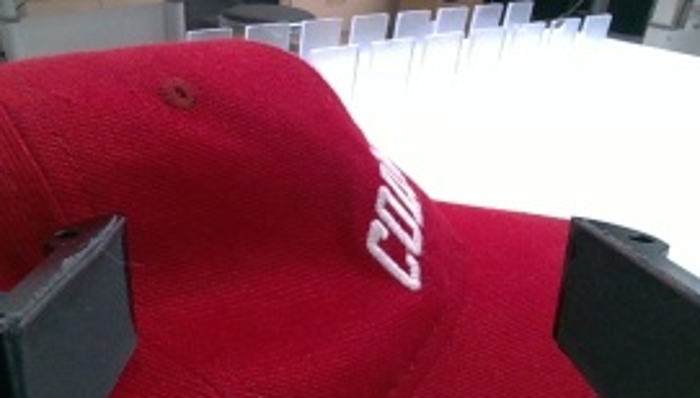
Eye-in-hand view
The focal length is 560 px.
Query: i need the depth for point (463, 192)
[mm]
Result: Around 310mm
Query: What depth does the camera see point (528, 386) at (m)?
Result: Around 0.147m
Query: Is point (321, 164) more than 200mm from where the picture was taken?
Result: No
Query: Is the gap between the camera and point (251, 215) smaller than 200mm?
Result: Yes
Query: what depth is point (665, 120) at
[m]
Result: Around 0.451m
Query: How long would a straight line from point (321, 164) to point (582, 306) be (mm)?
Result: Around 64mm
